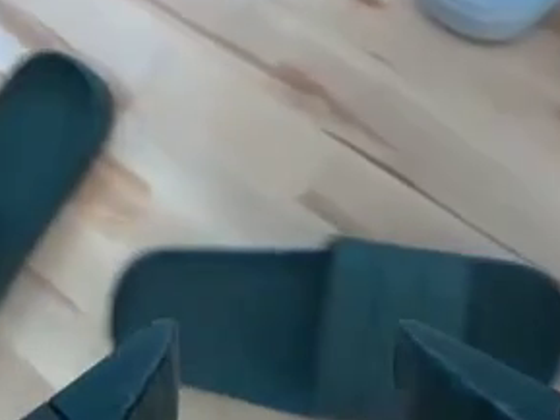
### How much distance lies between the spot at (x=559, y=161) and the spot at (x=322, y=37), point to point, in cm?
around 15.5 cm

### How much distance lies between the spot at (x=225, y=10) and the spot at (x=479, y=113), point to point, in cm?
around 17.1 cm

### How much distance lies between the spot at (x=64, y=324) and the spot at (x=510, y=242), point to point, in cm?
around 26.3 cm

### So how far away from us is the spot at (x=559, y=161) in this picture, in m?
around 0.355 m

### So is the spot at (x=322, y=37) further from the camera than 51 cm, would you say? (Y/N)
N

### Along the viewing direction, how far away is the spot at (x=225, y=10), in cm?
around 41.2 cm

